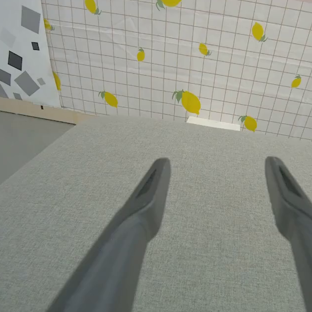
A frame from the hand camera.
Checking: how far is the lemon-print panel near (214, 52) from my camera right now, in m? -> 0.831 meters, roughly.
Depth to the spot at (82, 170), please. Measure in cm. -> Somewhere near 36.2 centimeters.
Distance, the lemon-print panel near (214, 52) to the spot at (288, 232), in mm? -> ~872 millimeters
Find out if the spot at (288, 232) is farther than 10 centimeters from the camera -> nope
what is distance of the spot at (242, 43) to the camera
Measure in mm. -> Somewhere near 787 millimeters.
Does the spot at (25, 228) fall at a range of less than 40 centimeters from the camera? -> yep
